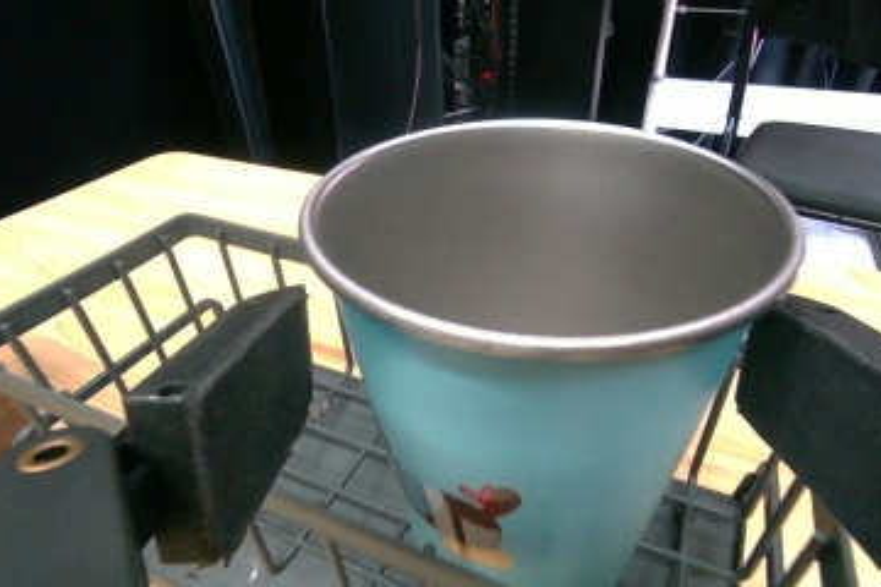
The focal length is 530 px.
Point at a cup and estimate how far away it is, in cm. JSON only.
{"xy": [542, 404], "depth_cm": 7.4}
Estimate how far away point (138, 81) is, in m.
1.205
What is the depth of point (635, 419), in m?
0.078
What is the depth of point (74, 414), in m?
0.134
